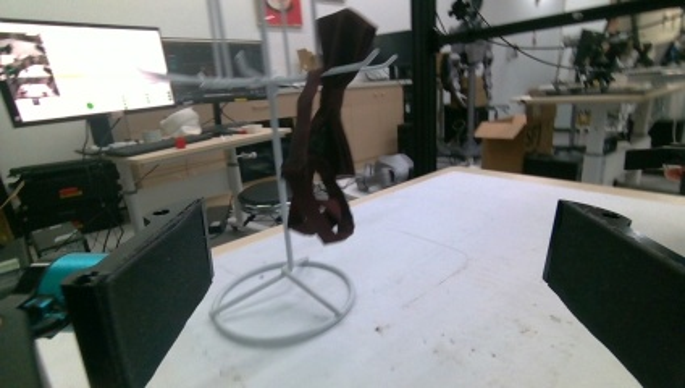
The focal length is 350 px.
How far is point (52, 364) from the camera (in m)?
0.28
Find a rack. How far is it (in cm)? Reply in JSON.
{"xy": [283, 274], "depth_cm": 34.1}
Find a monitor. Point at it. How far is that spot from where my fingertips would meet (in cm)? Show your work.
Where the fingertips would meet: pixel (372, 217), depth ≈ 11.4 cm
Monitor: pixel (86, 68), depth ≈ 139.9 cm
Forward = object depth − fingertip depth = 139.9 − 11.4 = 128.5 cm
Right of the fingertips ≈ -104.1 cm
Down from the fingertips ≈ -51.2 cm
Straight-line distance = √(forward² + right² + down²) = √(128.5² + (-104.1)² + (-51.2)²) = 173.1 cm
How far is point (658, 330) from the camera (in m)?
0.06
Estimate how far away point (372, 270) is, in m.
0.39
